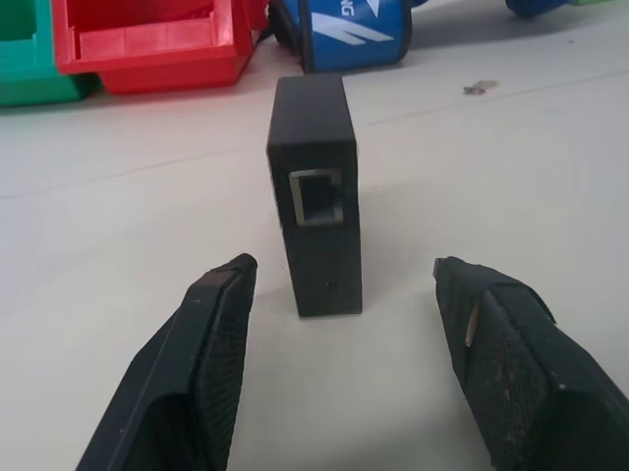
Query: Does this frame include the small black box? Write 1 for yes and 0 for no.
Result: 1
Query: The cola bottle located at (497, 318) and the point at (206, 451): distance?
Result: cola bottle not found
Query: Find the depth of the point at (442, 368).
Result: ~9.7 cm
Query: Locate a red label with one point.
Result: not found
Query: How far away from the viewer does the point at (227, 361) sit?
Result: ~7.4 cm
